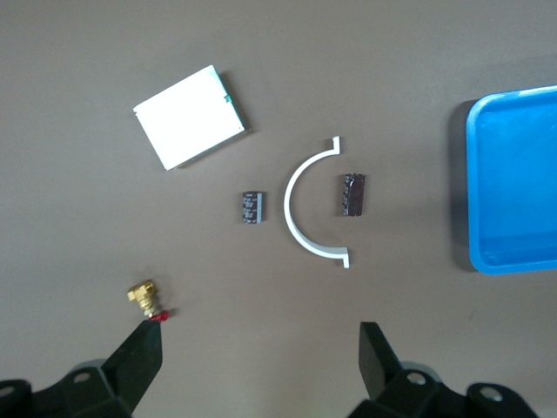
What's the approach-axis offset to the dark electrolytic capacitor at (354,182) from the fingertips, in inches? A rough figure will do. About 13 in, forward only.
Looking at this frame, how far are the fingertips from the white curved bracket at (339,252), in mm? 374 mm away.
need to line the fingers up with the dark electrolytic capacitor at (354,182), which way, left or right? Right!
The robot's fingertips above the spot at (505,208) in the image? No.
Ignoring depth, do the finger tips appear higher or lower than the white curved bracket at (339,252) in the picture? In the picture, the finger tips appear lower than the white curved bracket at (339,252).
